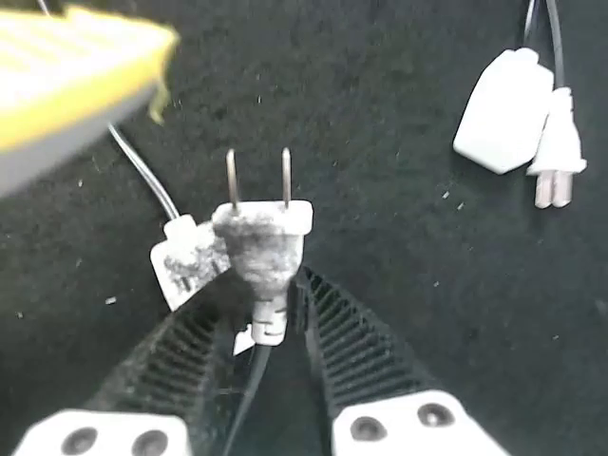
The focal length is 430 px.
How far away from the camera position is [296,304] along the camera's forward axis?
0.378 ft

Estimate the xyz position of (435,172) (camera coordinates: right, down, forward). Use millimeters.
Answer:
(64, -23, 200)

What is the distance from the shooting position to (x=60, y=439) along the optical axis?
0.213 ft

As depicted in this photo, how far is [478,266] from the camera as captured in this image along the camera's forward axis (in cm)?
19.8

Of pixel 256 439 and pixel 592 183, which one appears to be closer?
pixel 256 439

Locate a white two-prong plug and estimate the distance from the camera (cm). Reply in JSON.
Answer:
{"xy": [262, 231], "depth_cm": 10.6}

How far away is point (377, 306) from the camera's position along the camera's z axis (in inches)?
7.41

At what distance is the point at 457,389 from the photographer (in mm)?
189

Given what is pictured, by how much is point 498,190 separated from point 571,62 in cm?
8.2

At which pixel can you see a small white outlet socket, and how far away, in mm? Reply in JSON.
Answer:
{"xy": [183, 266], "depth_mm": 164}

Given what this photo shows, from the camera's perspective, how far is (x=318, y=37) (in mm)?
199

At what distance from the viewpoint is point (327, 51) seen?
199mm

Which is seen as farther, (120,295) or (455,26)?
(455,26)

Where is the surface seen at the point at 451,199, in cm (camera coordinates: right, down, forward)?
(7.1, -1.0, 20.0)

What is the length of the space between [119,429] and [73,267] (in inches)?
4.74

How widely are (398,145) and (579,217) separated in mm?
96

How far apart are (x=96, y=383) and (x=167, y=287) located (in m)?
0.05

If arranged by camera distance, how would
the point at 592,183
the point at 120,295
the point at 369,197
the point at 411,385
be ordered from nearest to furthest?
the point at 411,385
the point at 120,295
the point at 369,197
the point at 592,183

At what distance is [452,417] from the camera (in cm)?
7.3
